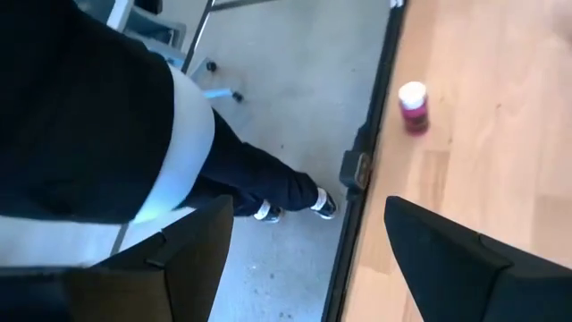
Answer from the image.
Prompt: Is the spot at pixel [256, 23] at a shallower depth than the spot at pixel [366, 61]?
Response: no

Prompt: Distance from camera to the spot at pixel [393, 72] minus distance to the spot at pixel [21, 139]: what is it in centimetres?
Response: 13.0 centimeters

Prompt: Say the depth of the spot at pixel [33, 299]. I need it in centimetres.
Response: 3.4 centimeters

